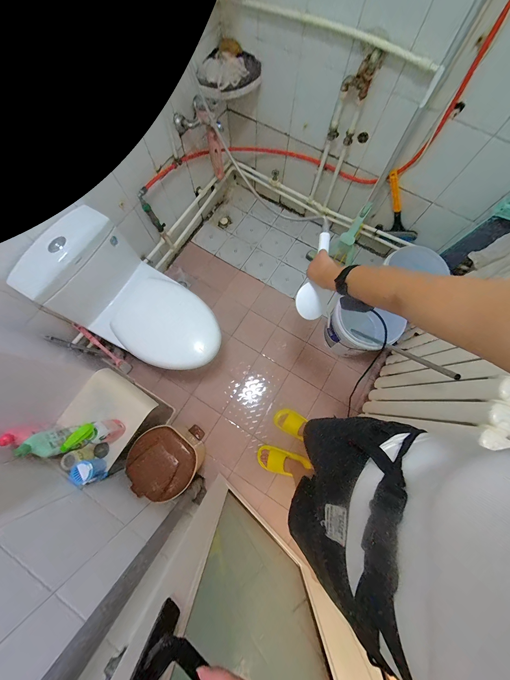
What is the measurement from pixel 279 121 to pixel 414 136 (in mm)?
619

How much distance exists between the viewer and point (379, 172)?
1127 millimetres

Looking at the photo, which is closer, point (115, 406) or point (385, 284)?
point (385, 284)

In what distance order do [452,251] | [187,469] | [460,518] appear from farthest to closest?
1. [452,251]
2. [187,469]
3. [460,518]

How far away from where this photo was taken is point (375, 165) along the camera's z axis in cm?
110.7

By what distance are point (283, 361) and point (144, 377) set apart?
79.0cm

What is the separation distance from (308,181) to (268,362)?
1035 mm

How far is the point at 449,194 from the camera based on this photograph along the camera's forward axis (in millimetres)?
1100

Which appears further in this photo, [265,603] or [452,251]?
[452,251]

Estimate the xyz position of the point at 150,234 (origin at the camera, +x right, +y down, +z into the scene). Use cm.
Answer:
(-54.2, -54.6, 124.8)

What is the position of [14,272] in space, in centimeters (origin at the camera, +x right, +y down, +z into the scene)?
(-76.7, -21.7, 77.1)

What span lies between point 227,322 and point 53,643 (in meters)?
1.230

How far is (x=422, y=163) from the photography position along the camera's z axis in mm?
1028

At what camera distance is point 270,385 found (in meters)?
1.370

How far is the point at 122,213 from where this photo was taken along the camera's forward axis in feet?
3.562

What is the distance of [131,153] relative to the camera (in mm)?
999

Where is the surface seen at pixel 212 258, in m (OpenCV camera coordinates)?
(-0.275, -0.526, 1.554)

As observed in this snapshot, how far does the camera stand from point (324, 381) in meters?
1.348

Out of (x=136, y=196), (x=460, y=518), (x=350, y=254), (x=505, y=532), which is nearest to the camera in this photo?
(x=505, y=532)

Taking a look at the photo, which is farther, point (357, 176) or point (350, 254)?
point (350, 254)

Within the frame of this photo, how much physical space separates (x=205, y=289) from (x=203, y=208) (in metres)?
0.514

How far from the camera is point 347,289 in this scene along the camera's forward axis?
1.622 ft

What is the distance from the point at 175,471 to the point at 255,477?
0.452m
